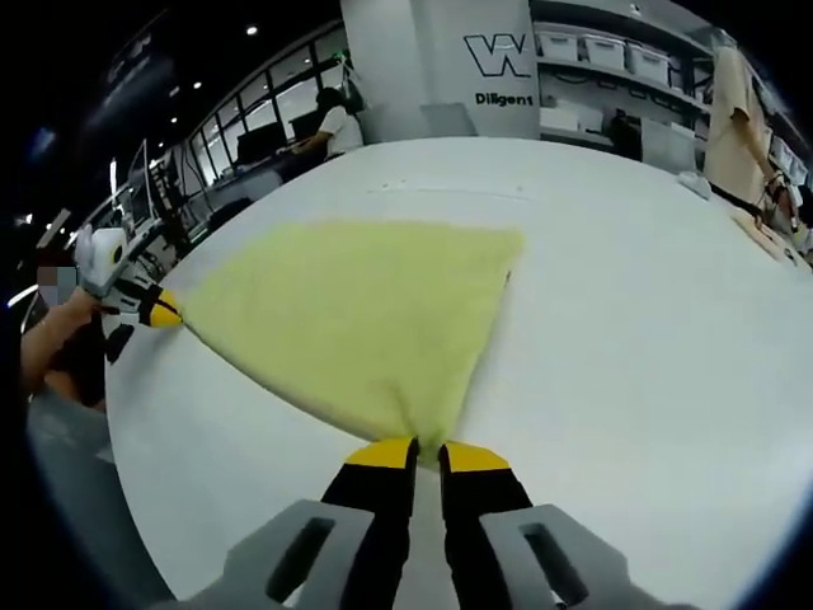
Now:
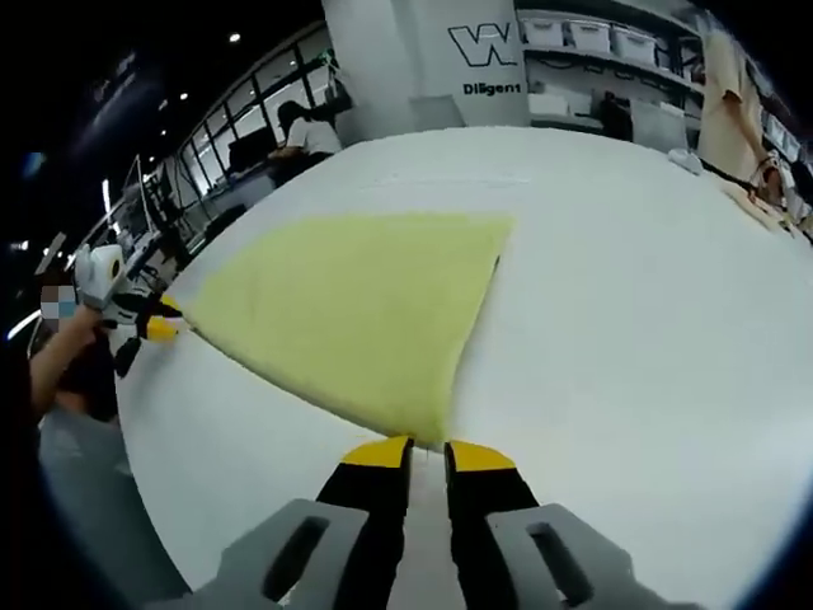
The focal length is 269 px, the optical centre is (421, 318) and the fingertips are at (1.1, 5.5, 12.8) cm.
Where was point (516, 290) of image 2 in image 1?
[526, 306]
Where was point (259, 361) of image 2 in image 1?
[255, 365]
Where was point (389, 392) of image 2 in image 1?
[390, 406]
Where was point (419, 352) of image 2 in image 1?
[424, 368]
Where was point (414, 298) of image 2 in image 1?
[420, 310]
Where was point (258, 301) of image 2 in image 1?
[255, 303]
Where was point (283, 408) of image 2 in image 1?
[279, 415]
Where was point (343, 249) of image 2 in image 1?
[346, 255]
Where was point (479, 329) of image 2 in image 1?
[487, 346]
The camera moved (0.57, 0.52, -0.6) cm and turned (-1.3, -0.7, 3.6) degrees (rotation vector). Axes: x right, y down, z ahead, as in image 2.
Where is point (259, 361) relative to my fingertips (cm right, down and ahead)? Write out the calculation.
Same point in image 1: (255, 365)
Lens distortion: too large to triangulate
Depth ≈ 19.4 cm
Right of the camera ≈ -13.6 cm
Down from the camera ≈ 3.6 cm
Offset = (right, down, depth) - fingertips = (-13.6, 3.6, 19.4) - (1.1, 5.5, 12.8) = (-14.7, -1.9, 6.6) cm
If I closed now, would that point be between the fingertips? no
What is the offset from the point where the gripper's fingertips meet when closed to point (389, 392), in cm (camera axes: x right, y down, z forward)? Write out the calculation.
Same point in image 1: (390, 406)
Lens distortion: too large to triangulate
Depth ≈ 15.2 cm
Right of the camera = (x - centre x) × depth / focal length = (389 - 421) × 15.2 / 269 = -1.8 cm
Down from the camera = (y - centre y) × depth / focal length = (392 - 318) × 15.2 / 269 = 4.2 cm
Offset = (right, down, depth) - fingertips = (-1.8, 4.2, 15.2) - (1.1, 5.5, 12.8) = (-2.9, -1.3, 2.4) cm
If I closed now, would that point be between the fingertips? no
